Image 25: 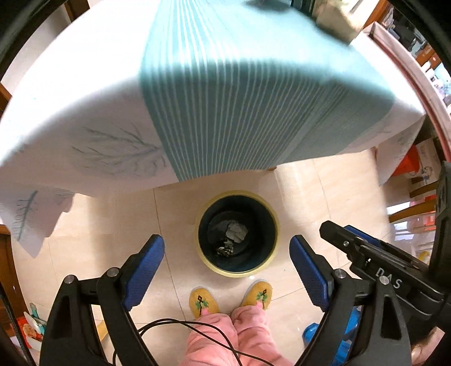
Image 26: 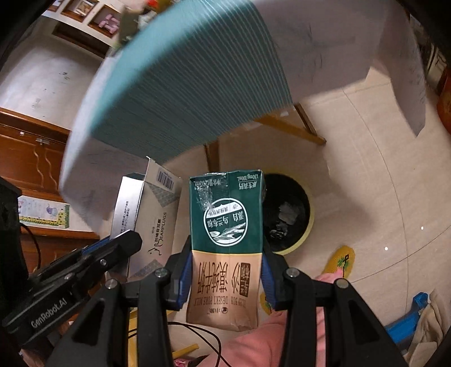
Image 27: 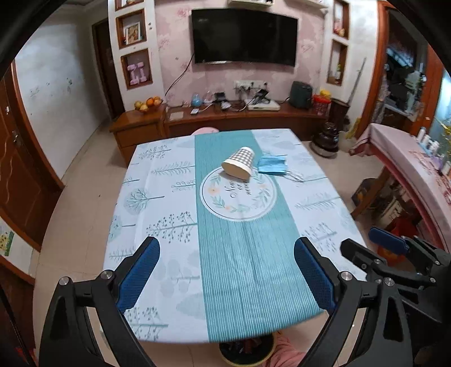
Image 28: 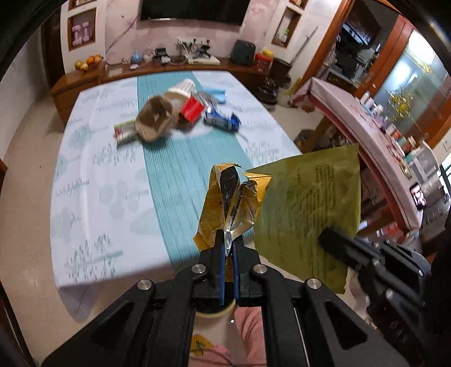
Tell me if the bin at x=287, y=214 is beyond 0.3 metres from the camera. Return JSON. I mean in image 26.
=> {"result": true}
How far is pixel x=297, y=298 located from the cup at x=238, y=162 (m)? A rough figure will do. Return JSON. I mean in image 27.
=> {"result_m": 0.36}
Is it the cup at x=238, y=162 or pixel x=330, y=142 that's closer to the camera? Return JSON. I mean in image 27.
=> {"result": "cup at x=238, y=162"}
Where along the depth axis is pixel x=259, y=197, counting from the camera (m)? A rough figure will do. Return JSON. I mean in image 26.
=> {"result_m": 0.11}
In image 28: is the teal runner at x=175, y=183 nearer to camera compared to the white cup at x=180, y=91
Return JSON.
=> {"result": true}
